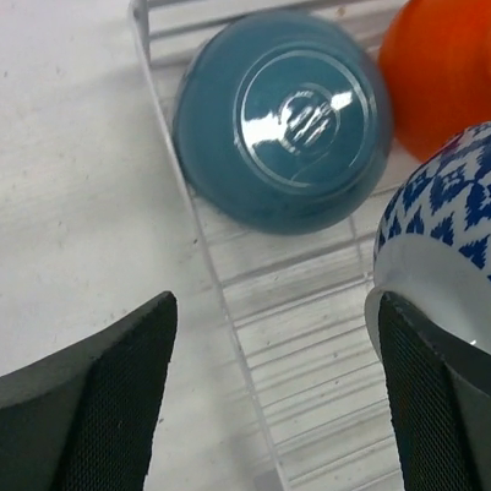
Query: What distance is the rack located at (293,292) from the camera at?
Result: Somewhere near 32.4 cm.
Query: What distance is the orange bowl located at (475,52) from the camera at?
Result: Somewhere near 23.8 cm.
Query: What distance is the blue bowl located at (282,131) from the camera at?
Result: Somewhere near 21.6 cm.
